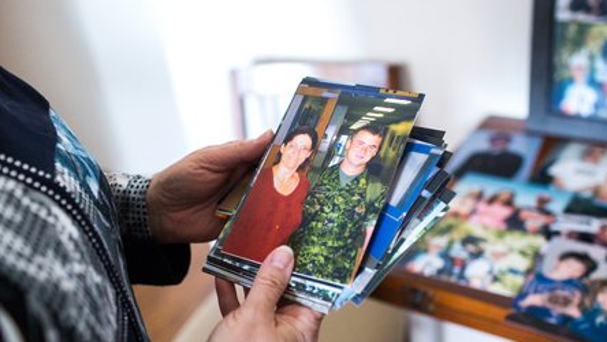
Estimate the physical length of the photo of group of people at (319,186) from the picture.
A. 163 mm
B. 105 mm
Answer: A. 163 mm
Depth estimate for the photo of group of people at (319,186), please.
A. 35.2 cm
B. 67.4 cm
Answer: B. 67.4 cm
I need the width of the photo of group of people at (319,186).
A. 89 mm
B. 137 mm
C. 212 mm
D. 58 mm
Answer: A. 89 mm
